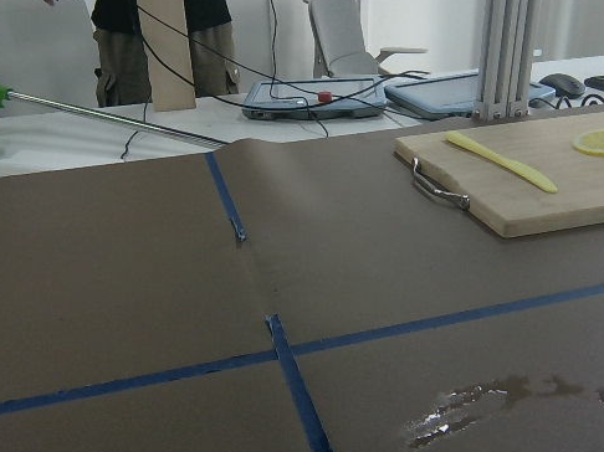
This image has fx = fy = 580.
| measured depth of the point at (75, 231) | 53.2cm. |
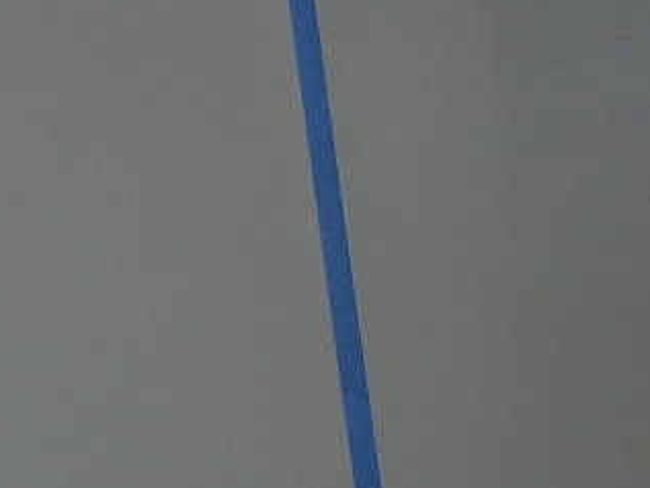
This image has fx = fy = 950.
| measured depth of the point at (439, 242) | 36.8cm. |
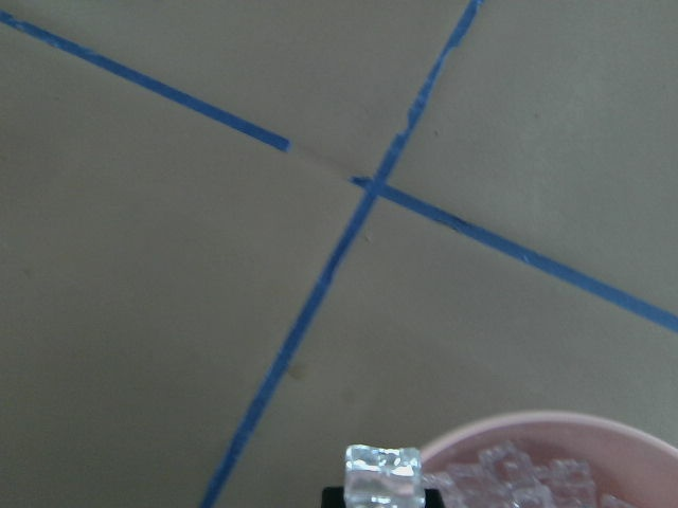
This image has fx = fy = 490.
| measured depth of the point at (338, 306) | 33.3cm. |
